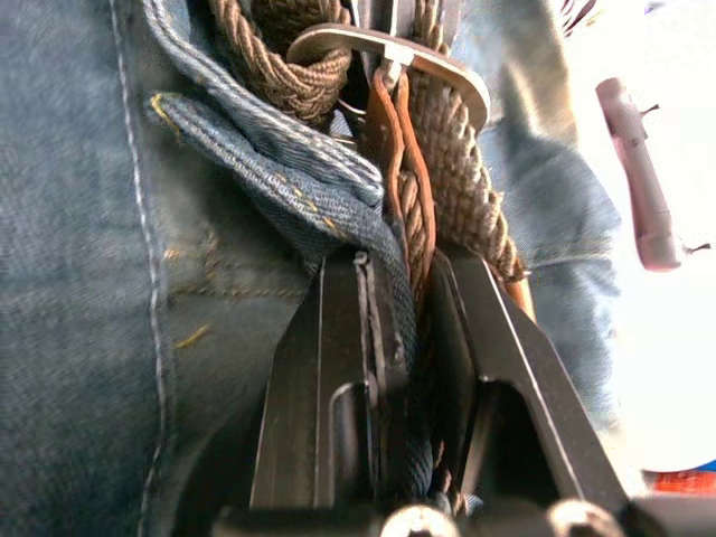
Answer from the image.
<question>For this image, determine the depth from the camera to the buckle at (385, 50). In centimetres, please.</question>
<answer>around 8.6 centimetres</answer>
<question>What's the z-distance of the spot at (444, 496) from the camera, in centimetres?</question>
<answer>around 7.3 centimetres</answer>
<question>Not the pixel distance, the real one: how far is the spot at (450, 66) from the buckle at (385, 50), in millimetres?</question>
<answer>around 14 millimetres</answer>
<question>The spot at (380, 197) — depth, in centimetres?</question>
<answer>around 8.6 centimetres</answer>
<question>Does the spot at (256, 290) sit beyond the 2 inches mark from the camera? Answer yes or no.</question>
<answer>yes</answer>
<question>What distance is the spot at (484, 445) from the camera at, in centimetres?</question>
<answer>around 6.4 centimetres</answer>
